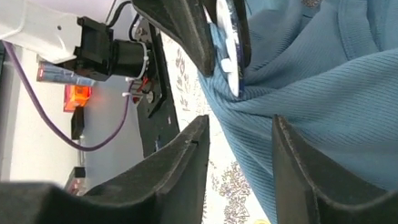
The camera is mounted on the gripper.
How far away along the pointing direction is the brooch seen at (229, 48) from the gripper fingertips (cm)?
2.3 centimetres.
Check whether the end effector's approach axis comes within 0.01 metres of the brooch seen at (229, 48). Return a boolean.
False
